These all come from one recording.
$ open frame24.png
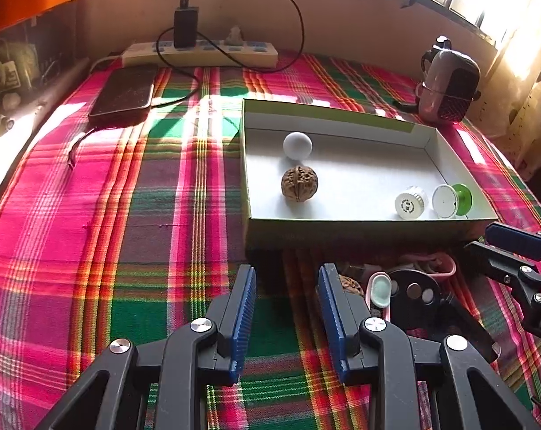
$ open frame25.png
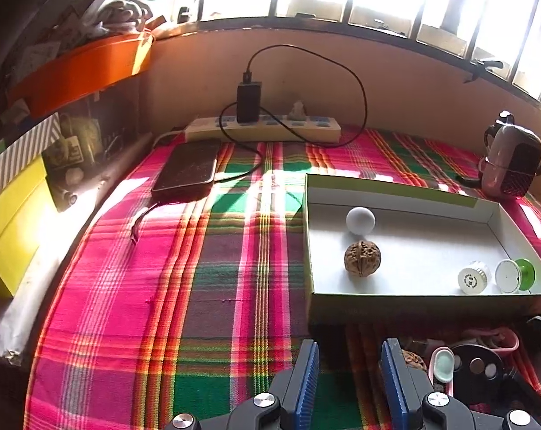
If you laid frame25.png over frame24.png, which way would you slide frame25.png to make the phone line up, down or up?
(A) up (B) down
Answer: A
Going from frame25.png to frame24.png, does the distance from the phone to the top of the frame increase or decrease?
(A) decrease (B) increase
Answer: A
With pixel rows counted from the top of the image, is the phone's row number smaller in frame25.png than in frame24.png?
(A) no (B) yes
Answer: A
